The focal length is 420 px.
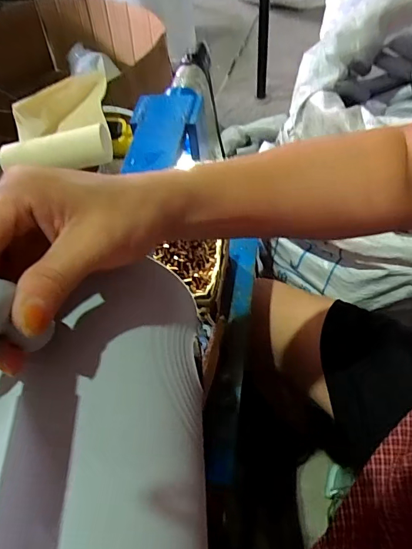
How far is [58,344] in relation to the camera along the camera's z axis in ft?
0.738

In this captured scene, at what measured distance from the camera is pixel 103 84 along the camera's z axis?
1.995 feet

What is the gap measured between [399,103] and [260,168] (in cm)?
55.6

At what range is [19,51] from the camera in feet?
4.309

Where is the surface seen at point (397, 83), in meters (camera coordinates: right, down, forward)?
(0.328, -0.327, 0.722)

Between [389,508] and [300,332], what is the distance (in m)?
0.251

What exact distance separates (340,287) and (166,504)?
52.3 cm

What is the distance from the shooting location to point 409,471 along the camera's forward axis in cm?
41.4

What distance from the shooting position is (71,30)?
1.333 m

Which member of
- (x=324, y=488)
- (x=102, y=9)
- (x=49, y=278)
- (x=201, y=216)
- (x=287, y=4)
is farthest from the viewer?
(x=287, y=4)

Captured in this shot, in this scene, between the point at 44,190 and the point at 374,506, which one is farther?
the point at 374,506

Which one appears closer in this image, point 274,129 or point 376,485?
point 376,485

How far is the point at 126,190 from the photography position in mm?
223

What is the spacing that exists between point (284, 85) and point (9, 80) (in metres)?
1.101

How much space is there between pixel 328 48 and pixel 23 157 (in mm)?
430

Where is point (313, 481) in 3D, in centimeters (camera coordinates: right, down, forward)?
(26.4, 50.8, 102.0)

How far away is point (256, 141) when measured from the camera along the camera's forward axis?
4.541ft

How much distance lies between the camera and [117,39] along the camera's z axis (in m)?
1.388

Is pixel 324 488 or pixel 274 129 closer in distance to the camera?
pixel 324 488

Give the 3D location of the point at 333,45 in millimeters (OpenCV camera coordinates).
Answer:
(169, -303, 560)

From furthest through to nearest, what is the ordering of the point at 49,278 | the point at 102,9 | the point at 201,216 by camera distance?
the point at 102,9 → the point at 201,216 → the point at 49,278

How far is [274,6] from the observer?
2.261 meters

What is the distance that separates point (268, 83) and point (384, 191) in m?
1.673
